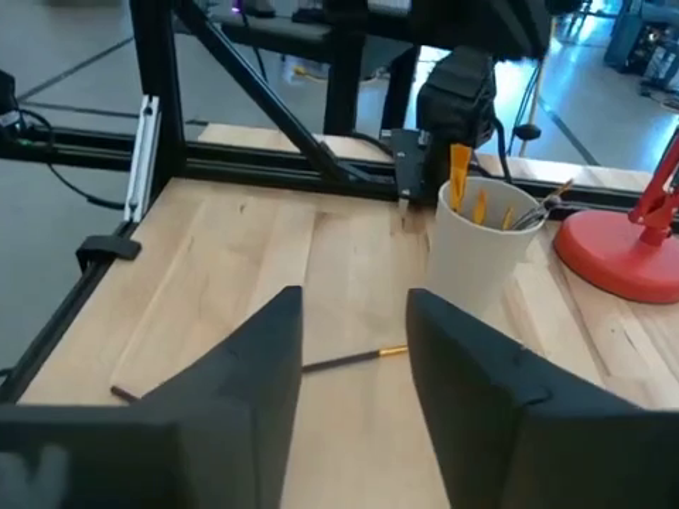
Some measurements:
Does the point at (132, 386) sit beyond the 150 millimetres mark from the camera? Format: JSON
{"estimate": true}
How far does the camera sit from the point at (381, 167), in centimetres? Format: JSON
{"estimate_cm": 63.7}
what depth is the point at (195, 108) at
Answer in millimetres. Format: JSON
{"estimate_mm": 2750}
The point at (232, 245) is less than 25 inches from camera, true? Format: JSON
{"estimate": true}
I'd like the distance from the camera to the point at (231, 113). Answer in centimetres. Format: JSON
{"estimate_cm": 272.1}
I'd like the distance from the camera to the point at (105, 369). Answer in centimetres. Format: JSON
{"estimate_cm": 35.7}
